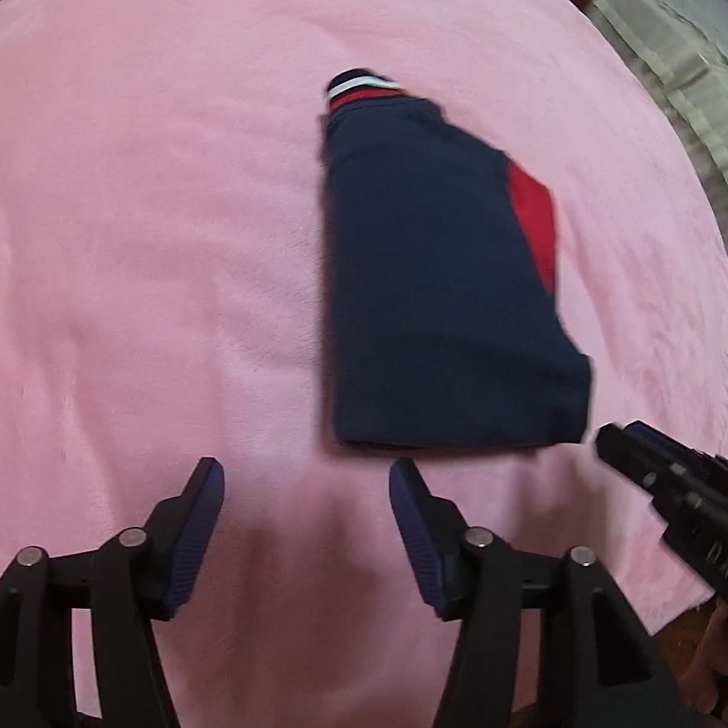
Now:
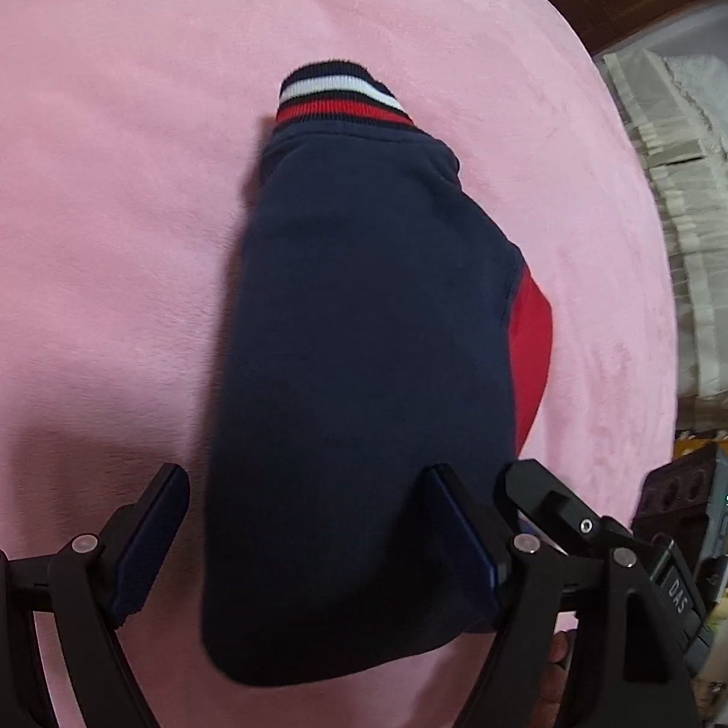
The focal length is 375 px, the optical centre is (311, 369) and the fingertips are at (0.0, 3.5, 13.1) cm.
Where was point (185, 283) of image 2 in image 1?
[297, 208]
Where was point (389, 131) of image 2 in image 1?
[391, 100]
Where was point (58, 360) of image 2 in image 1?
[224, 257]
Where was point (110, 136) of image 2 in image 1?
[228, 138]
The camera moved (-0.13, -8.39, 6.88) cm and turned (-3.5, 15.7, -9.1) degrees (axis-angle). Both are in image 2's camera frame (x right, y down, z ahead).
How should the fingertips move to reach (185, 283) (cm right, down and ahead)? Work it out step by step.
Match in image 1: (297, 208)
Lens distortion: too large to triangulate
Depth ≈ 13.2 cm
Right of the camera ≈ -4.7 cm
Down from the camera ≈ -3.2 cm
Offset = (right, down, depth) - fingertips = (-4.7, -3.2, 13.2) - (0.0, 3.5, 13.1) = (-4.7, -6.7, 0.1) cm
Between the fingers? no
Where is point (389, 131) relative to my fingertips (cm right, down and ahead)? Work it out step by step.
Match in image 1: (391, 100)
Lens distortion: too large to triangulate
Depth ≈ 13.2 cm
Right of the camera ≈ 3.3 cm
Down from the camera ≈ -10.0 cm
Offset = (right, down, depth) - fingertips = (3.3, -10.0, 13.2) - (0.0, 3.5, 13.1) = (3.3, -13.5, 0.1) cm
Between the fingers? no
